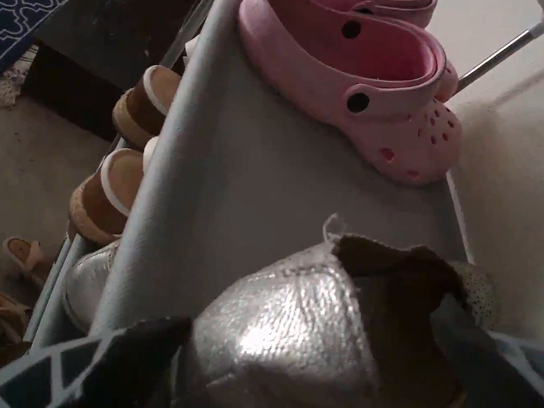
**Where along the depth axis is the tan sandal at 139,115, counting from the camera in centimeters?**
around 34.4 centimetres

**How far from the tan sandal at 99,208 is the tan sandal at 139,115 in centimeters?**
around 11.0 centimetres

